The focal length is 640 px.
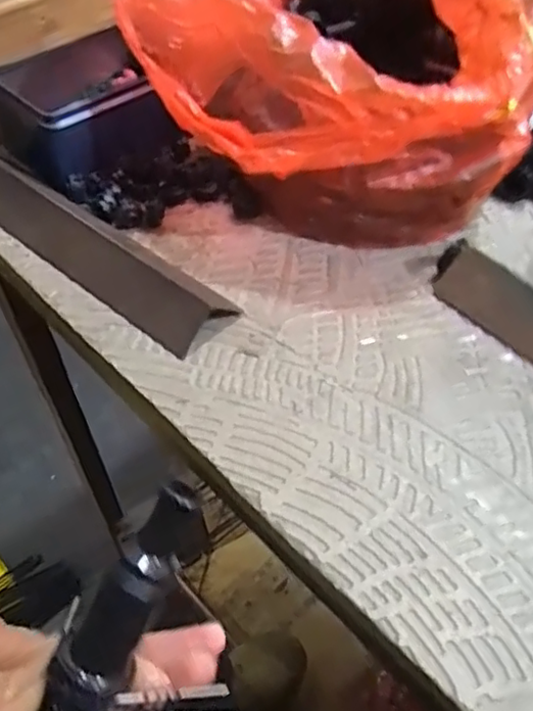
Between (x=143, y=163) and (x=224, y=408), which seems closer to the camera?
(x=224, y=408)

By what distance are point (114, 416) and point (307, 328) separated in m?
0.944

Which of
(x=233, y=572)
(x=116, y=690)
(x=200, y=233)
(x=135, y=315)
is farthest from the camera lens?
(x=233, y=572)

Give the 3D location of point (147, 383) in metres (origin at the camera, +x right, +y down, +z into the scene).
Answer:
(-0.066, 0.015, 0.350)

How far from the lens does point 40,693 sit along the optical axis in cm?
18.1

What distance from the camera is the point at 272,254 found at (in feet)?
1.377

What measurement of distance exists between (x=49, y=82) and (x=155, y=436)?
33.33 inches

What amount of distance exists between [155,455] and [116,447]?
79mm

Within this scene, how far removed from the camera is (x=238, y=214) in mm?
445

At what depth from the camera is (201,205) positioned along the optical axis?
450mm

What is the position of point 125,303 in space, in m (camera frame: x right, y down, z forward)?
(-0.085, -0.031, 0.379)

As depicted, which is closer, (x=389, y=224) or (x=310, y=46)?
(x=310, y=46)

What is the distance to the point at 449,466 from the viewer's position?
0.321 metres

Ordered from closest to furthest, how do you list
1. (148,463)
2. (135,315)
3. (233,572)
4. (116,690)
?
(116,690) → (135,315) → (233,572) → (148,463)

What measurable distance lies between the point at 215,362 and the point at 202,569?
28.33 inches

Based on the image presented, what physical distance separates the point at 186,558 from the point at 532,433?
30.20 inches

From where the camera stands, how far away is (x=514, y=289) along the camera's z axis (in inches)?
14.58

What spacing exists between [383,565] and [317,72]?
0.818ft

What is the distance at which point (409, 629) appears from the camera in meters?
0.269

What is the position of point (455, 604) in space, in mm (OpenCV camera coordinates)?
(81, 106, 277)

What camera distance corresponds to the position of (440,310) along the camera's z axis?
39.2 centimetres

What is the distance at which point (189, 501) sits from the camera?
3.514 feet

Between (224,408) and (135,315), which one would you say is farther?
(135,315)
